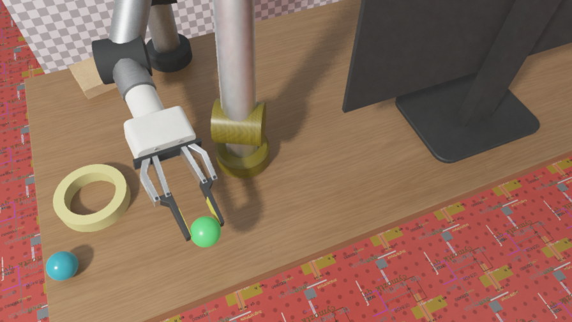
the ball at (205, 231) distance to camera ... 54.0 cm
pixel (128, 114) compared to the monitor at (447, 52), nearer ... The monitor at (447, 52)
Euclidean distance pixel (541, 29) to the ball at (205, 231) ... 54.7 cm
distance from camera to pixel (541, 29) ... 61.4 cm
straight-line distance pixel (507, 65) to the monitor at (447, 52) ... 11.5 cm
camera depth of pixel (558, 29) ... 68.3 cm
